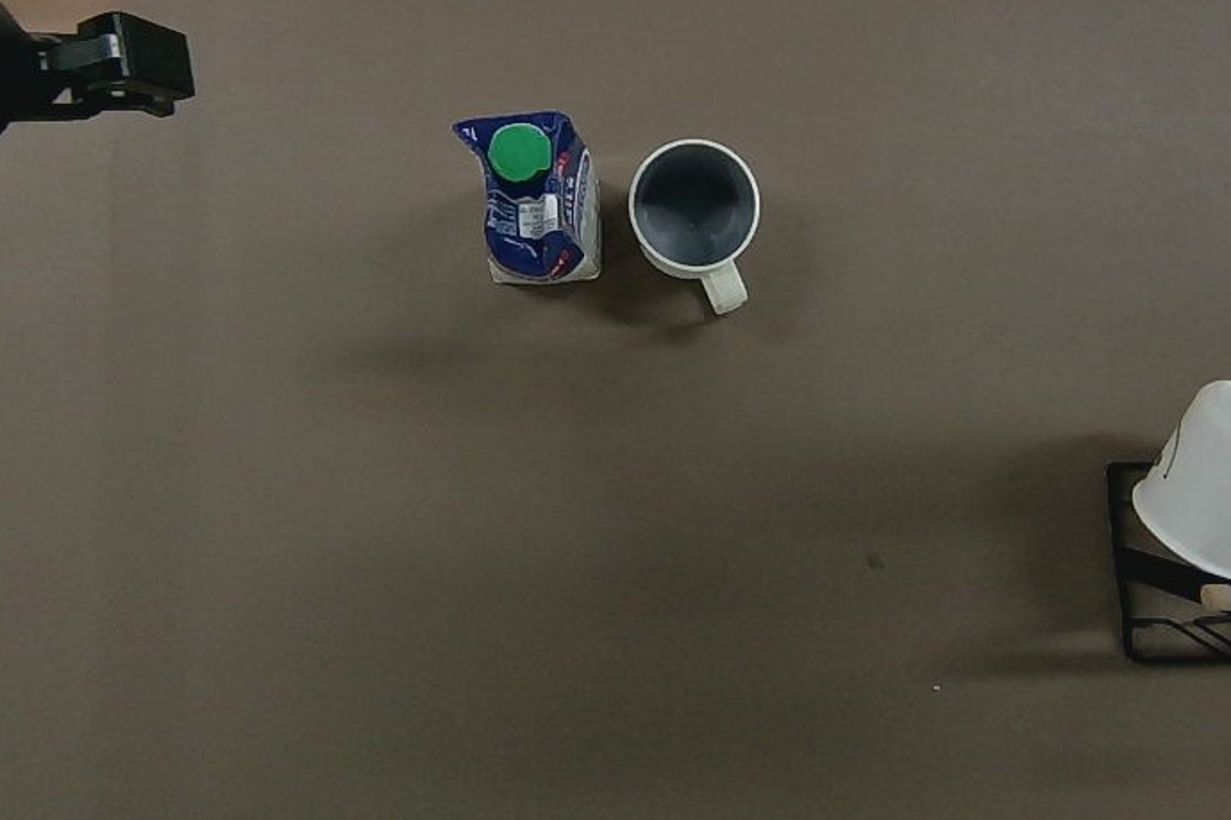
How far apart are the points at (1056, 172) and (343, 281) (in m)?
0.51
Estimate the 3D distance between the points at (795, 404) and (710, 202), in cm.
15.2
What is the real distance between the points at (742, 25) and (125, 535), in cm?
55.3
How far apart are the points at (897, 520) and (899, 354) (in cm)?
11.4
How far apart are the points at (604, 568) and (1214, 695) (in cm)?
41.7
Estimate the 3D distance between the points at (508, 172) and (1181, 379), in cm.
49.4
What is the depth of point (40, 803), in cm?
81.0
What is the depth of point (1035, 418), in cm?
84.4
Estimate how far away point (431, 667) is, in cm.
82.5
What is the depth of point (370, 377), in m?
0.84
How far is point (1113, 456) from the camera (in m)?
0.84
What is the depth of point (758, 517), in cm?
84.0
